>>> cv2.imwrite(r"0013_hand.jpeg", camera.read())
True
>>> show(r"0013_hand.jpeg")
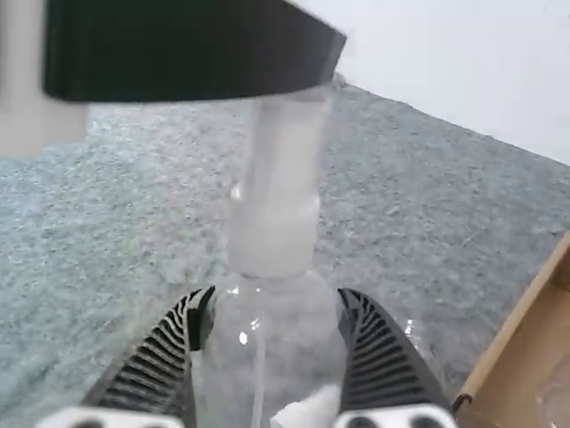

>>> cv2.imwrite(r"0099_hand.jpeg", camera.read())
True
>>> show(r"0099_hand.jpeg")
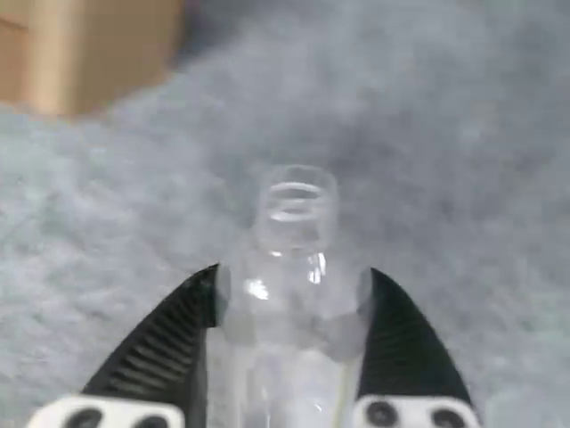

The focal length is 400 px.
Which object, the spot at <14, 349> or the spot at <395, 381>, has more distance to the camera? spot at <14, 349>
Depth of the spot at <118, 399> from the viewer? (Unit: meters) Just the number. 0.076
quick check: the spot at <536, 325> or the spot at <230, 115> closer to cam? spot at <230, 115>
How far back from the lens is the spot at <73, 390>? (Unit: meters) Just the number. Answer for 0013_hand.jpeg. 0.216
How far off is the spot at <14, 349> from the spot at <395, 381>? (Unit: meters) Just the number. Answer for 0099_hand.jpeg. 0.165
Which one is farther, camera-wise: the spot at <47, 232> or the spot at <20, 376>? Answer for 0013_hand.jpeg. spot at <47, 232>
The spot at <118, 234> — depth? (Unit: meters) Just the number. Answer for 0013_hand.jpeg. 0.297
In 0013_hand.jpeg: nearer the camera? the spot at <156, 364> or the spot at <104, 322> spot at <156, 364>
